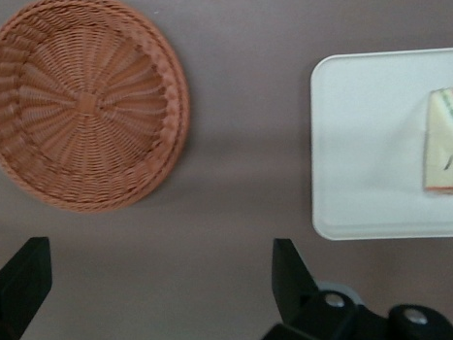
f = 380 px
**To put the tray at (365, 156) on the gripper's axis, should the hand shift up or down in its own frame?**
down

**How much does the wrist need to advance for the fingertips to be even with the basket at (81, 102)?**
384 mm

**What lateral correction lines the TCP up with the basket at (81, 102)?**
left 144 mm

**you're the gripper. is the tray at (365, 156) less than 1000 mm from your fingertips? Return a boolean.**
true

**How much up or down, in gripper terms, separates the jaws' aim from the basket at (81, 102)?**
up 17 mm

